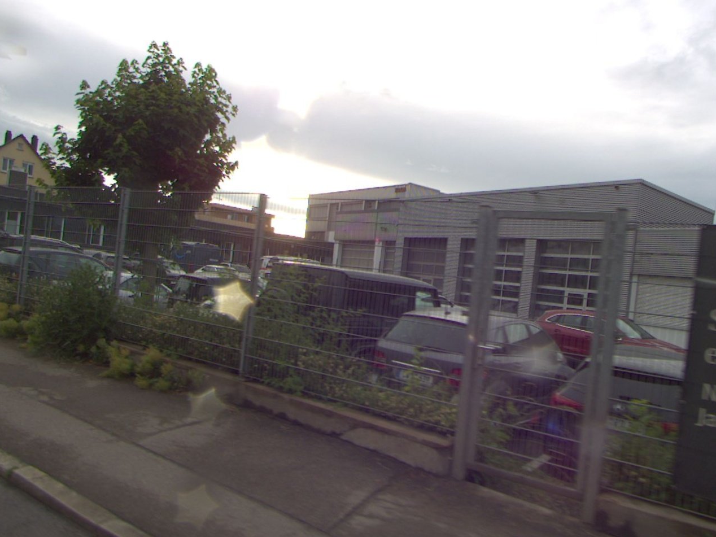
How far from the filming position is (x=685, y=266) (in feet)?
63.5

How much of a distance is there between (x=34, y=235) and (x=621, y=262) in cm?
836

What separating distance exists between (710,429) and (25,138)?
7108 cm

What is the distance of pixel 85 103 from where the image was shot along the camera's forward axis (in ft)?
34.2

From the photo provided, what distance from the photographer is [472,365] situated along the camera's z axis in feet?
14.3

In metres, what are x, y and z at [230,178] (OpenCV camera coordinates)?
(-2.46, -1.69, 11.29)

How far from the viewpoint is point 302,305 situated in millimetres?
6399

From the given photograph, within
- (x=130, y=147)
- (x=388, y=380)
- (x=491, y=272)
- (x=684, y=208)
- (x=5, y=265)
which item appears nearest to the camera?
(x=491, y=272)

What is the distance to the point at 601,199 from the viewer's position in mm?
22384

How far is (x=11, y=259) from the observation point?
924 centimetres

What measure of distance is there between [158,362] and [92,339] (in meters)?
1.40

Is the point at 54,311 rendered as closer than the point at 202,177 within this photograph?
Yes

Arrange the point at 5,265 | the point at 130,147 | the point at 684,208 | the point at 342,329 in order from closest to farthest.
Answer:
the point at 342,329 < the point at 5,265 < the point at 130,147 < the point at 684,208

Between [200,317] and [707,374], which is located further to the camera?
[200,317]

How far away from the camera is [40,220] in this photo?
8.76 meters

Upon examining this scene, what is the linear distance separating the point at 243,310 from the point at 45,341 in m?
2.92

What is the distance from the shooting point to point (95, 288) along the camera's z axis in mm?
7437

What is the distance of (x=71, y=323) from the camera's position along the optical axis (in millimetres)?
7339

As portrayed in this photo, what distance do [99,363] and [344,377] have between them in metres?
3.29

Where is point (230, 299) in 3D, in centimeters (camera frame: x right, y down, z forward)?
(-149, 36, 674)

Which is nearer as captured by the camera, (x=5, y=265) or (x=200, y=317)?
(x=200, y=317)

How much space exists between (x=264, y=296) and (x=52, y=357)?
9.52 ft

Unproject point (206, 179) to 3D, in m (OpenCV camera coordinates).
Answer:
(-2.88, -1.64, 11.13)
